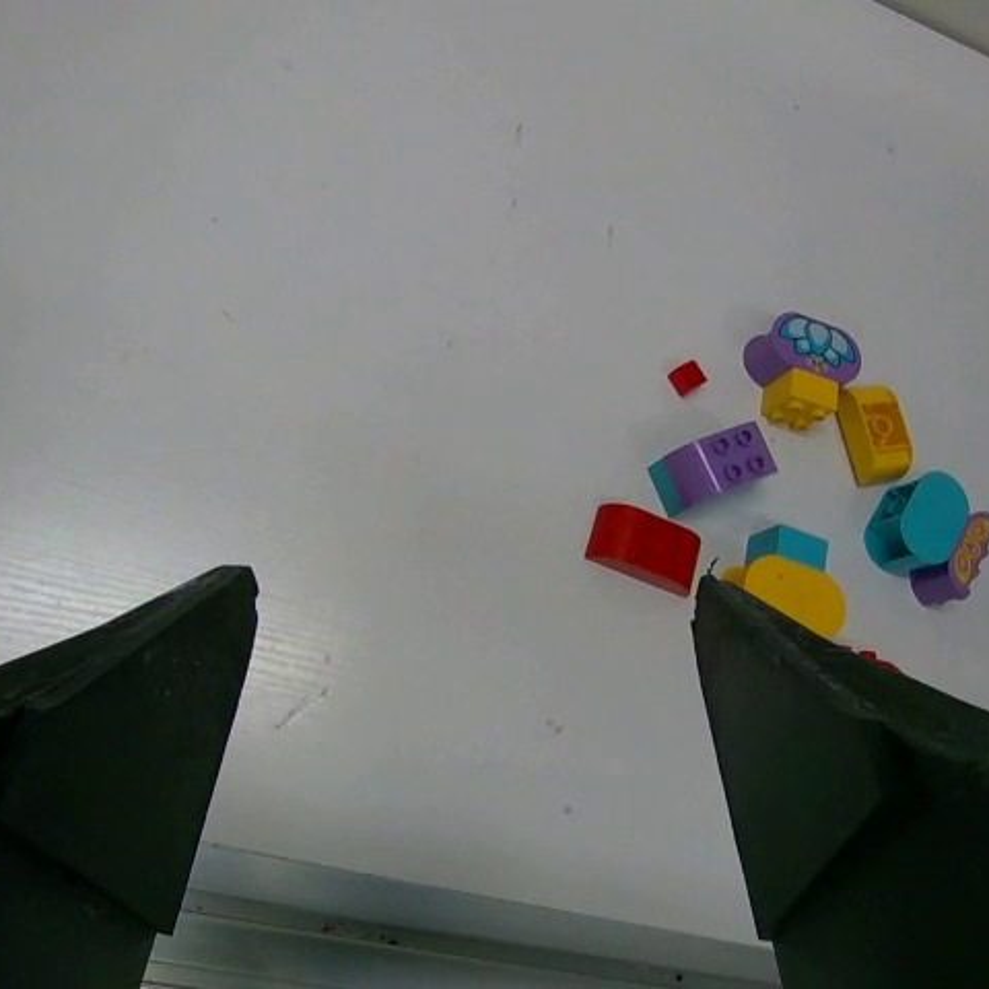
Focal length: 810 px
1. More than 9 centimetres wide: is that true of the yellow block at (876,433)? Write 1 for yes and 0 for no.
0
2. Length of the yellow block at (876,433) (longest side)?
6 centimetres
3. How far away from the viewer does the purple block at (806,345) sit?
48 centimetres
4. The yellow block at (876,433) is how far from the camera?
49 centimetres
